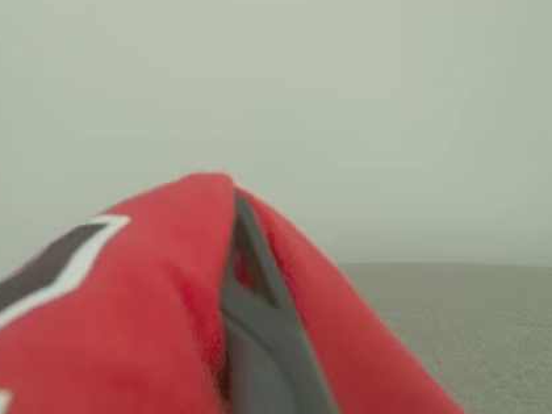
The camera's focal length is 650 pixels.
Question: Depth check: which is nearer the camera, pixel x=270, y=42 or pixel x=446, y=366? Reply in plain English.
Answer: Pixel x=446, y=366 sits closer.

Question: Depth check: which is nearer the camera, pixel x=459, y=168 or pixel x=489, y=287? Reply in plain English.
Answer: Pixel x=489, y=287 sits closer.

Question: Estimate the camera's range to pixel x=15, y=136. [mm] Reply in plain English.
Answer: I'd say 574 millimetres.

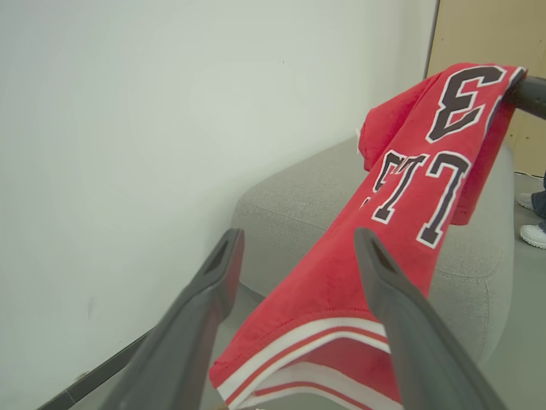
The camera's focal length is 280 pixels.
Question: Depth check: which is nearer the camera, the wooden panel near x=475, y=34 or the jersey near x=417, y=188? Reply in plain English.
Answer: The jersey sits closer.

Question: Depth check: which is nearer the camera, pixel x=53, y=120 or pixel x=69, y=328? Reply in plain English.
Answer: Pixel x=53, y=120 sits closer.

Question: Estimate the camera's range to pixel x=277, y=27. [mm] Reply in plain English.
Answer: I'd say 660 millimetres.

